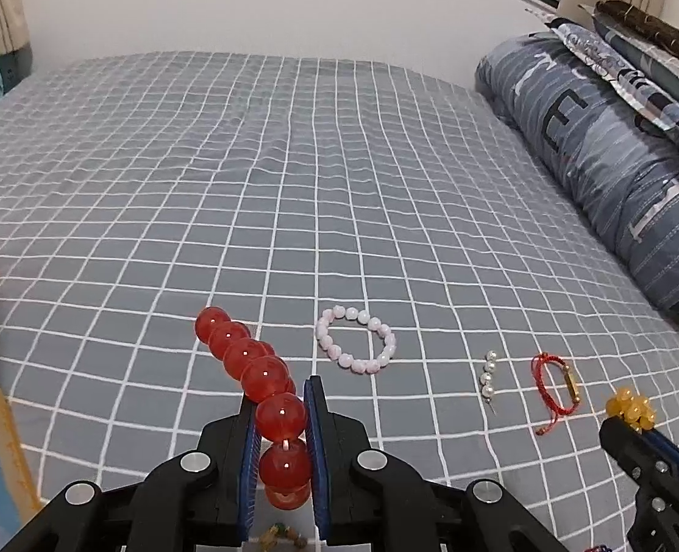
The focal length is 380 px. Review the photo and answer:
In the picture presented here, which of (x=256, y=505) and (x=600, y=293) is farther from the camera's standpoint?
(x=600, y=293)

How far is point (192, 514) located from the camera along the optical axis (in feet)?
0.186

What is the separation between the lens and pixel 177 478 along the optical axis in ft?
0.201

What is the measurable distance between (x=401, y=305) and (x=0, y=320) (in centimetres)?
40.9

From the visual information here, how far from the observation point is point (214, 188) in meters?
0.491

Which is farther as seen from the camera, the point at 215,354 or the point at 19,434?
the point at 19,434

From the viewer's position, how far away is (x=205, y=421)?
243mm

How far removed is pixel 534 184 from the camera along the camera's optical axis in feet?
2.419

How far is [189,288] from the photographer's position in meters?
0.340

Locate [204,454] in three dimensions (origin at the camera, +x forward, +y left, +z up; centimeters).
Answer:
(6.9, 2.8, -3.8)

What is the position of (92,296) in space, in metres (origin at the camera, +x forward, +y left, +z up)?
(0.304, 0.235, -0.016)

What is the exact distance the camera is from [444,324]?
36.9cm

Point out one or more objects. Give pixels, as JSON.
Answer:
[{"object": "red bead bracelet", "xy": [250, 368]}]

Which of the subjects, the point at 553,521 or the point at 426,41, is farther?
the point at 426,41

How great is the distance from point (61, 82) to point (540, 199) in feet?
3.977

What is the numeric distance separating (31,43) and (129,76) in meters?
0.505

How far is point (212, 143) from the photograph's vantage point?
59.4 cm

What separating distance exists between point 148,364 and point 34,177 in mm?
461
